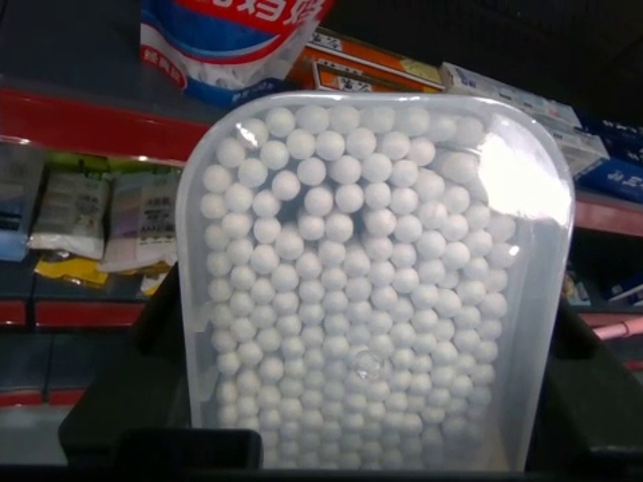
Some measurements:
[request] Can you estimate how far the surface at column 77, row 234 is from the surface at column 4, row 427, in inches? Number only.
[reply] 22.5
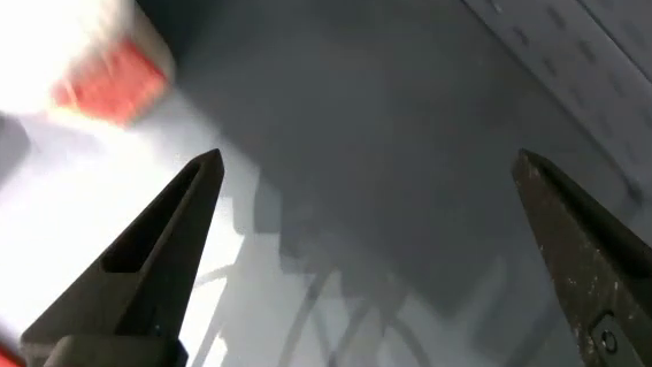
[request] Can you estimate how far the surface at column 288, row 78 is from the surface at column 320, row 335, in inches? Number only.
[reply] 5.2
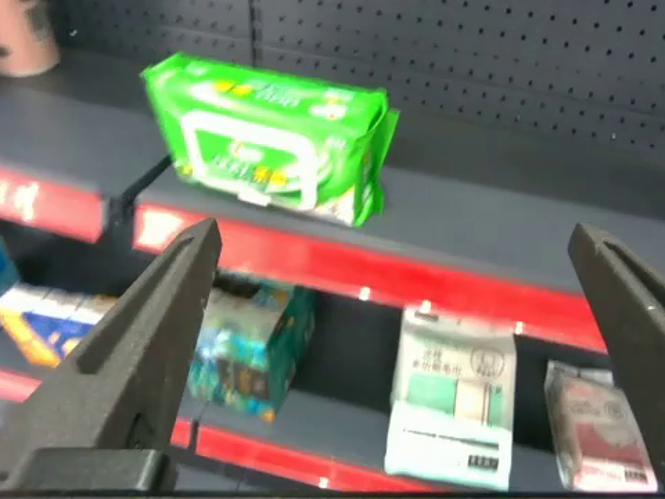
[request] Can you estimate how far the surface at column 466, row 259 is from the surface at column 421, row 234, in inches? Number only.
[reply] 1.8
